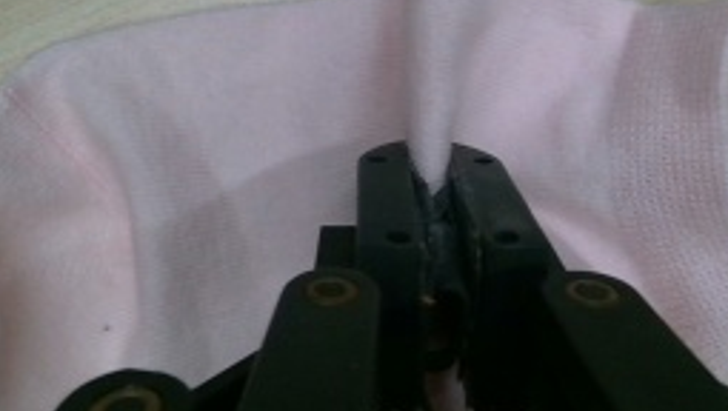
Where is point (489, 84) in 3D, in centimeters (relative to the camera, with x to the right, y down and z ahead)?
(1.9, -1.9, 9.4)

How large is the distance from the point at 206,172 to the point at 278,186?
0.011 m

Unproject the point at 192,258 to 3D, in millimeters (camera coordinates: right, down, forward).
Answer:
(-27, 8, 97)

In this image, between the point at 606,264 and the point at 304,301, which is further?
the point at 606,264

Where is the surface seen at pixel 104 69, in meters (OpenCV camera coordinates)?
(-0.041, -0.021, 0.096)

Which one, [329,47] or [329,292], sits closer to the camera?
[329,292]

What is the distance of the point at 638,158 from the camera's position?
3.61 inches

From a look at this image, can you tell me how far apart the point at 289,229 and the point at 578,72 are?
0.051 m

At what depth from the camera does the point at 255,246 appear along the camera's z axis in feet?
0.322

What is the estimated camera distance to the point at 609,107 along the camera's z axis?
0.304 feet

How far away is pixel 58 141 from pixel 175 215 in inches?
0.82

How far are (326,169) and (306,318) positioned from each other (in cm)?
3.4

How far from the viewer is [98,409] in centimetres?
6.1

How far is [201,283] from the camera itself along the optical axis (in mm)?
98

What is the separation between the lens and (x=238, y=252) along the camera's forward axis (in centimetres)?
9.8

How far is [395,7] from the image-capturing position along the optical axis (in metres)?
0.110

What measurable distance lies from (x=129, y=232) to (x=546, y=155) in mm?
66

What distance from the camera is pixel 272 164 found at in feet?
0.320

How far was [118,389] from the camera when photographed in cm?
6.3
